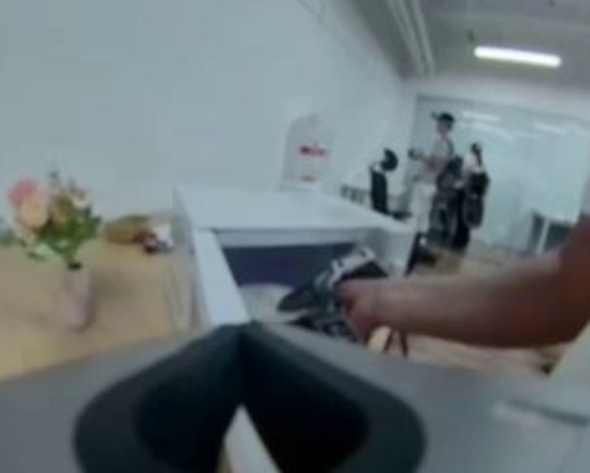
how far between the spot at pixel (152, 29) and the vase at pixel (73, 299)
Report lengths in cm. Return JSON. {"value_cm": 102.8}
how far between the spot at pixel (458, 267) and the spot at pixel (202, 66)
Report lengths in cm. Return JSON. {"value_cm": 342.1}
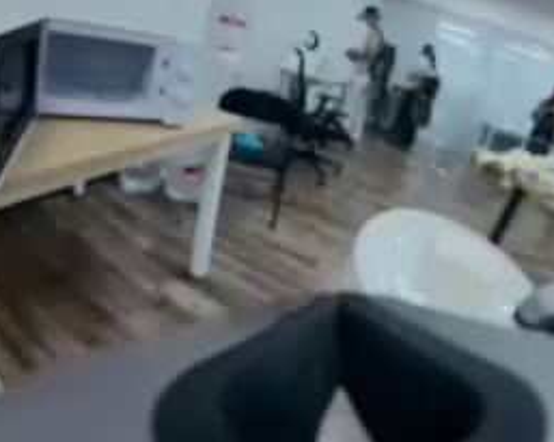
how far between the white microwave at pixel (78, 76) and the black office chair at pixel (289, 119)
Report lengths in cm. Return JSON. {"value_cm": 109.6}
how far between the spot at pixel (123, 246) and the spot at pixel (309, 173)
Report lengths in cm. Return JSON. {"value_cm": 164.7}
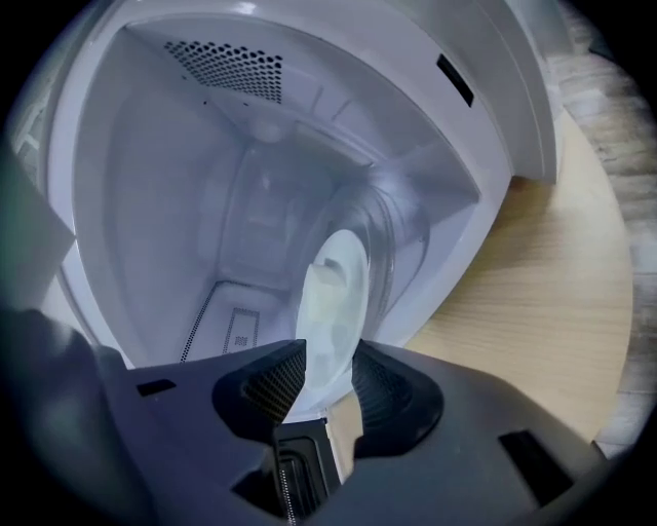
how far between the spot at pixel (443, 340) and the spot at pixel (215, 332)
Report lengths in cm. Return JSON. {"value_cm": 30.8}
how far between the spot at pixel (267, 324) and the spot at pixel (434, 276)
Report lengths in cm. Return JSON. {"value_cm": 29.2}
